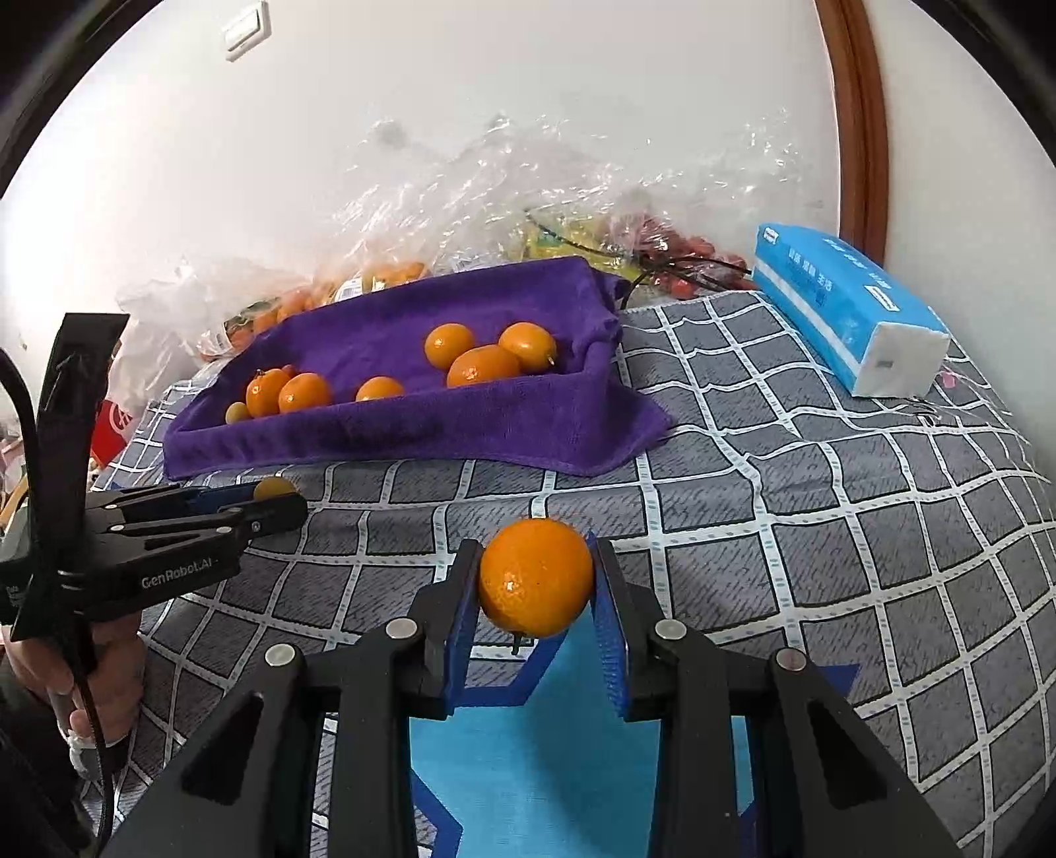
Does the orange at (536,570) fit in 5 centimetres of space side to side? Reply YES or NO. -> YES
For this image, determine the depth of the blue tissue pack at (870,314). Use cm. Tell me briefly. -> 15.7 centimetres.
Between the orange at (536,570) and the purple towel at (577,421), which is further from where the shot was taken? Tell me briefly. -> The farther one is the purple towel.
